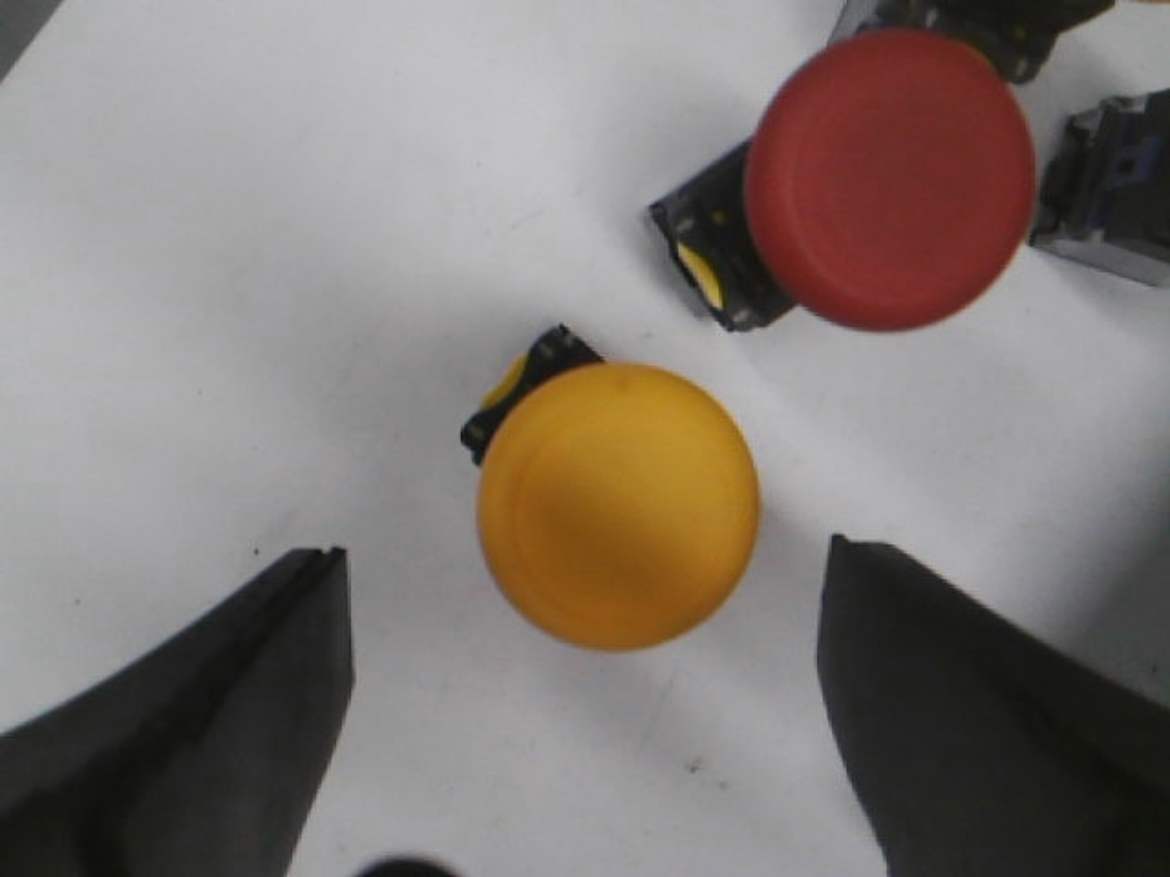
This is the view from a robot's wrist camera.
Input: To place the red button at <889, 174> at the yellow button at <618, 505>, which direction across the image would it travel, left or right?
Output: left
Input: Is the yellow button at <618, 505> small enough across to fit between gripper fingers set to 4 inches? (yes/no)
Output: yes
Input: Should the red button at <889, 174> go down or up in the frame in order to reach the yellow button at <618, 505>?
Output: down
